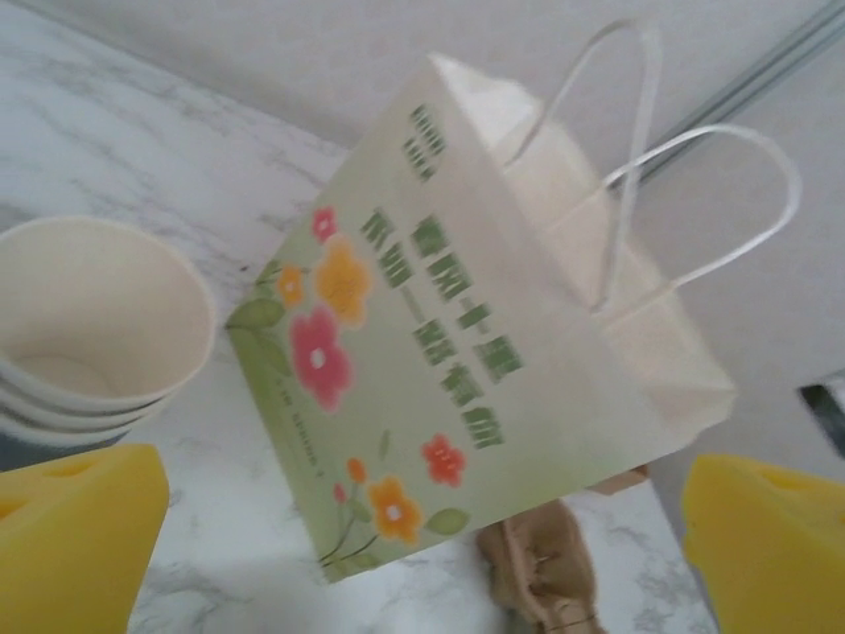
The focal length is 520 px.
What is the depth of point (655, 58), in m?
0.66
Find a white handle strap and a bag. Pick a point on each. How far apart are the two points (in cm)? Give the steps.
White handle strap: at (650, 38), depth ≈ 63.4 cm
Bag: at (441, 386), depth ≈ 26.0 cm
Difference across the image ≈ 46.7 cm
Depth difference = 63.4 - 26.0 = 37.4 cm
Straight-line distance = √(difference across the image² + depth difference²) = √(46.7² + 37.4²) = 59.8 cm
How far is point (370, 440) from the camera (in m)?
0.30
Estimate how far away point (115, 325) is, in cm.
26.4
